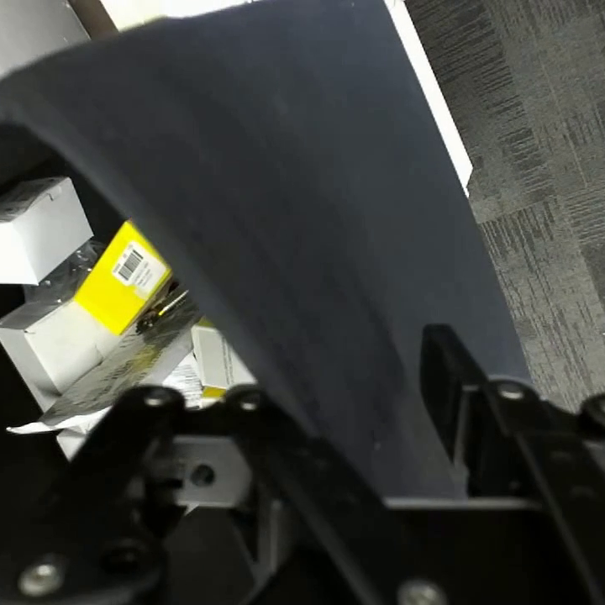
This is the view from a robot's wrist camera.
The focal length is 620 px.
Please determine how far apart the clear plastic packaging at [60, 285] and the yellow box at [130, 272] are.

8.3 cm

